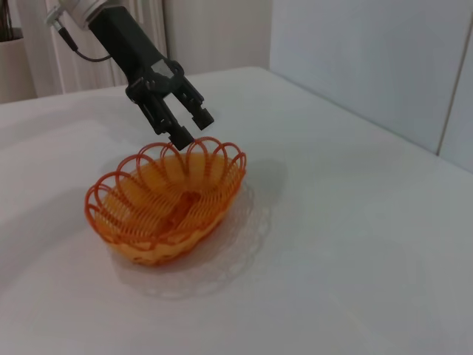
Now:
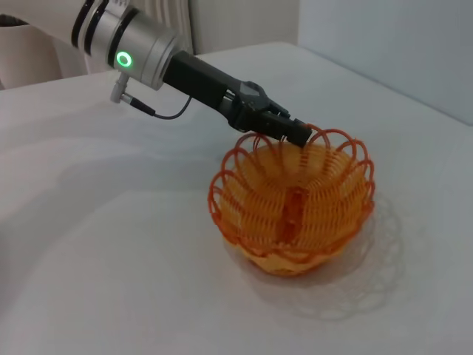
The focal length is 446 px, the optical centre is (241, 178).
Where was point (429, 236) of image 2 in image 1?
[385, 250]
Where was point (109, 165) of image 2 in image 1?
[82, 181]
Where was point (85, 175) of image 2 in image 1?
[58, 191]
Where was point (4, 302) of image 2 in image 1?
out of view
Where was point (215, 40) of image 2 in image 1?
[190, 62]
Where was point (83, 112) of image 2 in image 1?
[57, 130]
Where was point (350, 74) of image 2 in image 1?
[317, 98]
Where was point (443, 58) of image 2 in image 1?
[402, 86]
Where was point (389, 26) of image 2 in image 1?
[353, 56]
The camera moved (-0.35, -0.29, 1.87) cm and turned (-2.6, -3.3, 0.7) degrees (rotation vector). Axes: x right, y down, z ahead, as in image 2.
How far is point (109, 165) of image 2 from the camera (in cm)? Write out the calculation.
Same point in image 1: (82, 181)
Lens distortion: small
With the camera's turn undone = (82, 181) rotated by (2.6, 3.3, -0.7) degrees = (110, 163)
Disparity in y = 163 - 165 = -2 px, too small to triangulate
Depth by eye: about 44.8 cm
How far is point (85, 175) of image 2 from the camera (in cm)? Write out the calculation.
Same point in image 1: (58, 191)
Lens distortion: small
With the camera's turn undone = (58, 191) rotated by (2.6, 3.3, -0.7) degrees = (87, 173)
Disparity in x = 87 - 85 = 2 px, too small to triangulate
Depth by eye: about 43.4 cm
